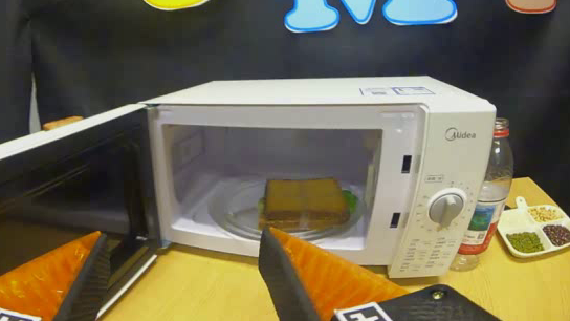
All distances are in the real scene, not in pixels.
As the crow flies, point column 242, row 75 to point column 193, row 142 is 0.257 m.
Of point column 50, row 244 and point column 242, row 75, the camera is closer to point column 50, row 244.
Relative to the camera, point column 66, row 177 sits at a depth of 0.250 m.
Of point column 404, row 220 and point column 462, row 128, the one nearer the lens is point column 462, row 128.
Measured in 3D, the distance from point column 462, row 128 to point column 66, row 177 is 0.359 m.
